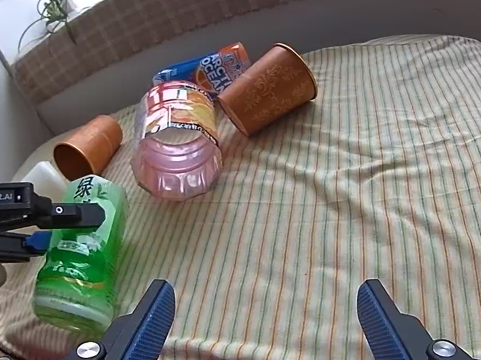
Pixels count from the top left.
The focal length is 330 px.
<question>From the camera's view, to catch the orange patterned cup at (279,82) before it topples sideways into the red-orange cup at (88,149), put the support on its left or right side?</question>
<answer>left</answer>
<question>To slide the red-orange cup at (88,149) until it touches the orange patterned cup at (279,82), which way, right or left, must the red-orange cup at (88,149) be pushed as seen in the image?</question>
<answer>right</answer>
